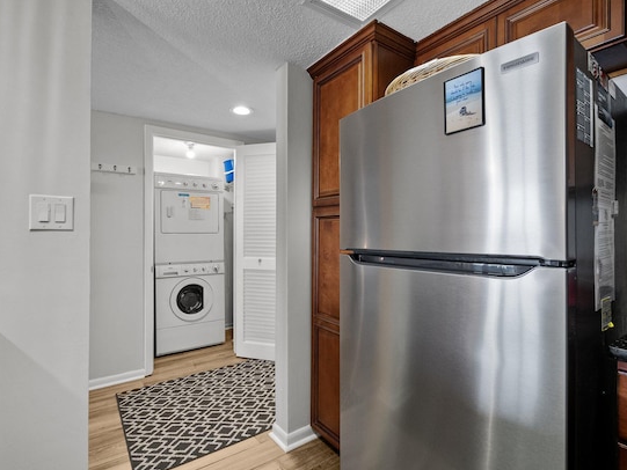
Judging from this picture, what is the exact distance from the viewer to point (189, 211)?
3.70 m

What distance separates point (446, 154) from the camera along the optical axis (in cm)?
100

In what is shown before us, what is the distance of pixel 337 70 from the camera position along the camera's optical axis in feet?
6.27

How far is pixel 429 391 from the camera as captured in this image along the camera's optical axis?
3.39 feet

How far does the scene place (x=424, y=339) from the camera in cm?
105

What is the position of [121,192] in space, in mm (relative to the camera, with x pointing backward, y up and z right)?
(-2921, 376, -1716)

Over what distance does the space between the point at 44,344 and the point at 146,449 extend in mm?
1093

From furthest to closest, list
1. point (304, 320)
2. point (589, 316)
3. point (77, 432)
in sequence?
point (304, 320)
point (77, 432)
point (589, 316)

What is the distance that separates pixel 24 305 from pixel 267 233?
226 centimetres

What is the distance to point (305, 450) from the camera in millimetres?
1975

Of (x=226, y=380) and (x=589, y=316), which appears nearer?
(x=589, y=316)

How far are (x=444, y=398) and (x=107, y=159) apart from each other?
3.09 m

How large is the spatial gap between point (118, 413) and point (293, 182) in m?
2.08

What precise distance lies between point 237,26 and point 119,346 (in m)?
2.71

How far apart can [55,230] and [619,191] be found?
2.17 meters

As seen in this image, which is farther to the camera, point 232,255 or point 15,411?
point 232,255

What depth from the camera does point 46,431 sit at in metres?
1.25

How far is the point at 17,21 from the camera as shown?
48.5 inches

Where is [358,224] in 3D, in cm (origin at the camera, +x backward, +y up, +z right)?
(-134, 4, 18)

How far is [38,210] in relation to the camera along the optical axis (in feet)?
4.11

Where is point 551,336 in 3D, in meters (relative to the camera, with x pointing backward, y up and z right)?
(-0.79, -0.24, 0.55)

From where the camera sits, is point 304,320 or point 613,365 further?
point 304,320

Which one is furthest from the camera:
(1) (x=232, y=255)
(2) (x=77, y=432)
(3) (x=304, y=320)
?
(1) (x=232, y=255)
